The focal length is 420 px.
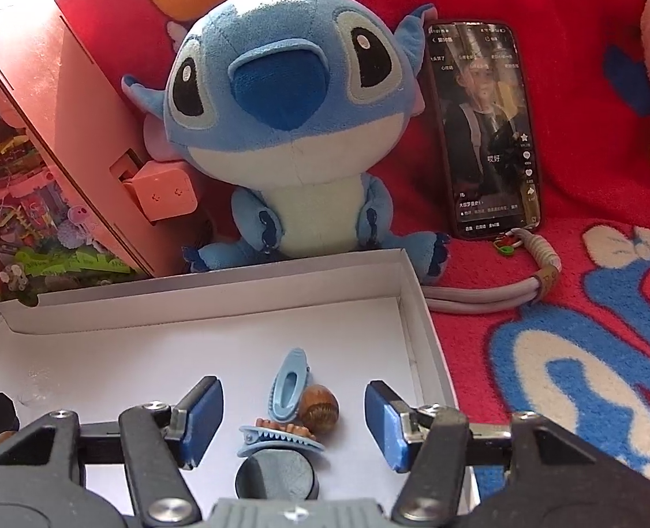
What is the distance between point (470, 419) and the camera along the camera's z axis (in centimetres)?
17.7

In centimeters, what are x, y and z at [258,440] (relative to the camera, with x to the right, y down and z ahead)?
(-2.7, 7.4, 17.0)

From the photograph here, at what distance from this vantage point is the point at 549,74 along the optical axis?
0.278 m

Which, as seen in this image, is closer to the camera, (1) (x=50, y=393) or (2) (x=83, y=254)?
(1) (x=50, y=393)

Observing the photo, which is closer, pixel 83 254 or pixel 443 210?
pixel 83 254

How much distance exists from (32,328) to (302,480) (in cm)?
23.3

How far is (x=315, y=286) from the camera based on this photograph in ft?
0.799

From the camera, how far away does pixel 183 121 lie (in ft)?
0.710

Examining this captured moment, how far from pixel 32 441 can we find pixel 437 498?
7.9 cm

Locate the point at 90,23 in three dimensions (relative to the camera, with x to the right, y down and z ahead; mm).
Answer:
(-177, -190, 260)

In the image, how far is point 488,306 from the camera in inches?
9.07

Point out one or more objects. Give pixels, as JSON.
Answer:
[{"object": "pink triangle box", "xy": [32, 146]}]

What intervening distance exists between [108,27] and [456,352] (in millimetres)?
330

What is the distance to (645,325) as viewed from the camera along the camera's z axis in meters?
0.198

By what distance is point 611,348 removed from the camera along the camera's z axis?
192mm

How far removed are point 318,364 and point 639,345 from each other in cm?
18.0

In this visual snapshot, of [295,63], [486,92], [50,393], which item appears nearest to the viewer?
[295,63]

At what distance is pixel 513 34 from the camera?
271 mm
